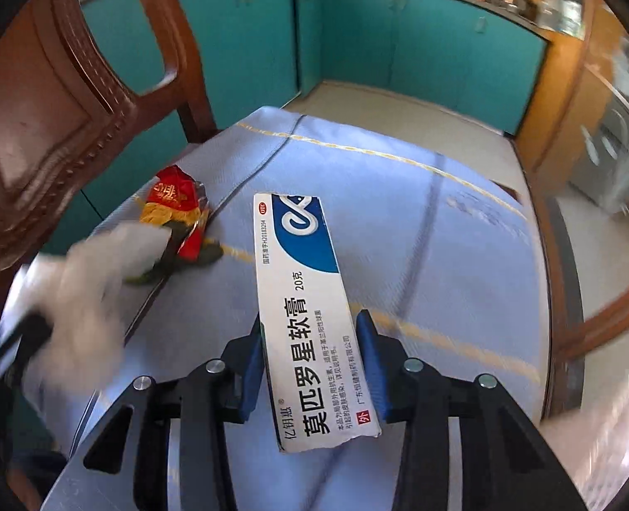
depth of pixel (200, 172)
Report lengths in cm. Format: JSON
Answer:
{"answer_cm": 23.3}
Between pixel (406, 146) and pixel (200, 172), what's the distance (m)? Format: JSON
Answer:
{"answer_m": 0.213}
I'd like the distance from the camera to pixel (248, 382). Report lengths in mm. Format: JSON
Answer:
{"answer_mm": 74}
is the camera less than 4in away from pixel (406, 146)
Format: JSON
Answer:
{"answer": false}
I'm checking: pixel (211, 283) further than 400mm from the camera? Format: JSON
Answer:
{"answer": false}
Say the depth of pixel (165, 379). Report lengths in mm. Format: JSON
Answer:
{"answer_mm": 128}
